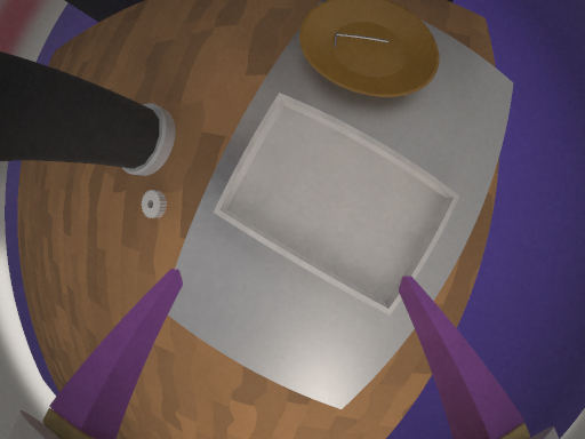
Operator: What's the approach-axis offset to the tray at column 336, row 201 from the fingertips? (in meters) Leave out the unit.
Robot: 0.122
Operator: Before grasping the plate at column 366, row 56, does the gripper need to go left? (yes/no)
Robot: No
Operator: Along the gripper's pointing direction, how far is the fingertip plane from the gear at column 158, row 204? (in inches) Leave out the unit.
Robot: 5.5
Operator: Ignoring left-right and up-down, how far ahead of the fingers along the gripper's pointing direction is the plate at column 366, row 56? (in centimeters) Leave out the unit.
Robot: 17.3
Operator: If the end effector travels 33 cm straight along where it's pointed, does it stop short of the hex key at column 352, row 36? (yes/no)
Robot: No
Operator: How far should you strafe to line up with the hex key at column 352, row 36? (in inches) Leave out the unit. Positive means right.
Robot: +2.5
